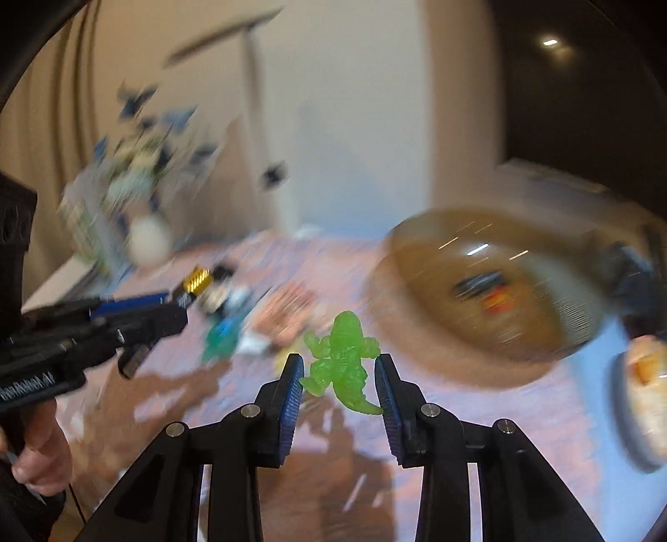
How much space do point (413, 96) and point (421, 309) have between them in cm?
33.3

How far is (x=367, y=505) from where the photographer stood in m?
0.132

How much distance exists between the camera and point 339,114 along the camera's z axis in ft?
1.155

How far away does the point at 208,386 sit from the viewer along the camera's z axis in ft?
0.739

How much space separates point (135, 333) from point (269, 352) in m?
0.153

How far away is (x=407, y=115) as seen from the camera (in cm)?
32.8

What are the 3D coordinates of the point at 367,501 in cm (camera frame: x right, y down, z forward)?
(2.2, 14.3, 13.5)

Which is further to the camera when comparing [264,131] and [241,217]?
[241,217]

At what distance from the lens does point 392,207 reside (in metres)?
0.438

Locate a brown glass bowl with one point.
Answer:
(500,284)

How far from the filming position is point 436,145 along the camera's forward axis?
0.347 m

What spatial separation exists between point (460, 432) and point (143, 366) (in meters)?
0.340

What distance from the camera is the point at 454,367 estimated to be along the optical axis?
8.37 inches

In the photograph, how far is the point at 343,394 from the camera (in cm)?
11.5

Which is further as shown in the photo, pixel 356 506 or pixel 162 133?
pixel 162 133

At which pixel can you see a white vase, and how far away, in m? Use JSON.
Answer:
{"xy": [150, 242], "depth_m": 0.393}

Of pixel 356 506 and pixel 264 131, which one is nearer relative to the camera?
pixel 356 506

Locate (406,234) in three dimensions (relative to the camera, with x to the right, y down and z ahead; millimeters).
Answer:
(86, -74, 306)

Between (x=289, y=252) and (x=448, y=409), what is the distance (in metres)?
0.308
